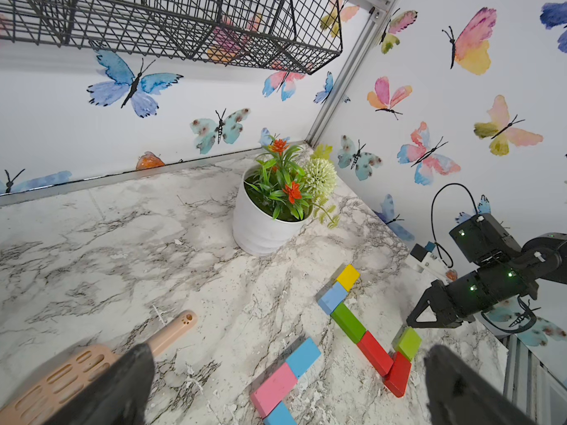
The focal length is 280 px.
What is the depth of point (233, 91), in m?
0.583
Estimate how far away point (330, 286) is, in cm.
53.6
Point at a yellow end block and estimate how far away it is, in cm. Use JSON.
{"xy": [348, 276], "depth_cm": 55.3}
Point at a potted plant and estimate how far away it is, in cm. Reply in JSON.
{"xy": [285, 189], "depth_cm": 41.1}
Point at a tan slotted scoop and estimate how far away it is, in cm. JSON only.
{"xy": [52, 392], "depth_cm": 26.5}
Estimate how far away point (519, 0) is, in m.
0.558
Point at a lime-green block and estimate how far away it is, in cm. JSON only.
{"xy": [343, 315], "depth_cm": 48.3}
